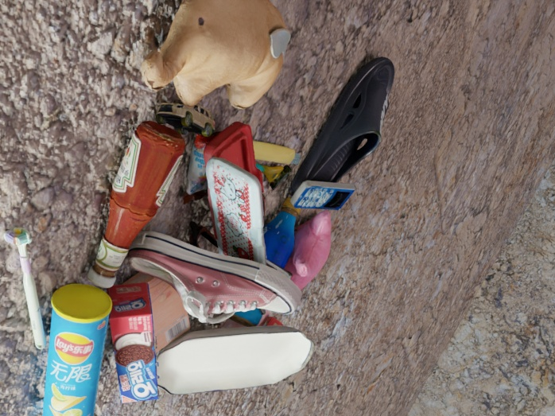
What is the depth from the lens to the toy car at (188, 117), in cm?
86.1
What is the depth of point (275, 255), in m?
1.141
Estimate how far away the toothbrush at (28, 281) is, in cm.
82.9
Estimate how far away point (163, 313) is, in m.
1.021
